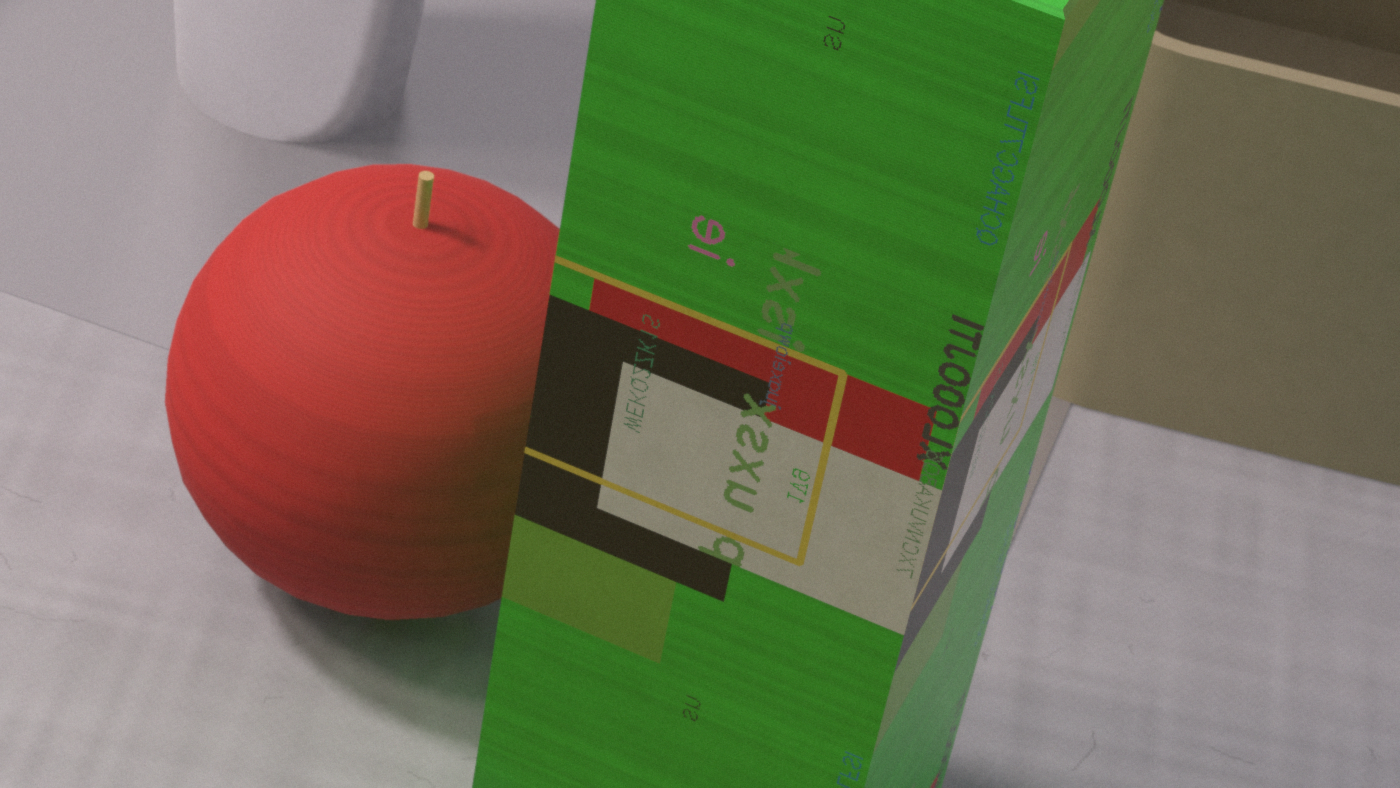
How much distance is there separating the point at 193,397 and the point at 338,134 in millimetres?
147

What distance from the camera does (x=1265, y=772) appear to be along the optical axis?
0.62 meters

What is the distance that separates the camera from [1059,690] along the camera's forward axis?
2.070ft

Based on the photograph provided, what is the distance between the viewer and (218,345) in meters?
0.58

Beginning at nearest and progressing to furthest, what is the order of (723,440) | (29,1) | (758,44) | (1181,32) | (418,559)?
(758,44), (723,440), (418,559), (29,1), (1181,32)

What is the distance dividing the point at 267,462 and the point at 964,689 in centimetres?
12.1

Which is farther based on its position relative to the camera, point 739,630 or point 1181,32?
point 1181,32

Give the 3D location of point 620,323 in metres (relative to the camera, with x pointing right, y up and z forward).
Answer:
(-0.011, 0.010, 0.487)

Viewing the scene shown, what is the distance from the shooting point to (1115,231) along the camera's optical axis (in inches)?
26.22

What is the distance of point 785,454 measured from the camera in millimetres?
488

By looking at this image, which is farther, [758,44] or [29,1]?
[29,1]

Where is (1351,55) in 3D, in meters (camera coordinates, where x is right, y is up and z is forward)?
(0.148, 0.077, 0.799)

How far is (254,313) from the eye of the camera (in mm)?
578

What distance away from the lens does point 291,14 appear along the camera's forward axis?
2.282 feet

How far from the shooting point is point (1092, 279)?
67.4 cm

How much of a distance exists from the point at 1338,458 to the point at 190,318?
0.23 m

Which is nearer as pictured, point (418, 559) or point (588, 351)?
point (588, 351)

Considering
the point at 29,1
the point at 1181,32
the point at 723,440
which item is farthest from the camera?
the point at 1181,32

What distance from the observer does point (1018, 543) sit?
0.66 m

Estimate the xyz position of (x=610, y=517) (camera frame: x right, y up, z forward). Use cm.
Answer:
(-1.3, -1.8, 50.9)

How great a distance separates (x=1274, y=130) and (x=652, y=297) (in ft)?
0.66

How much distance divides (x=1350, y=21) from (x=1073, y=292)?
0.971 ft
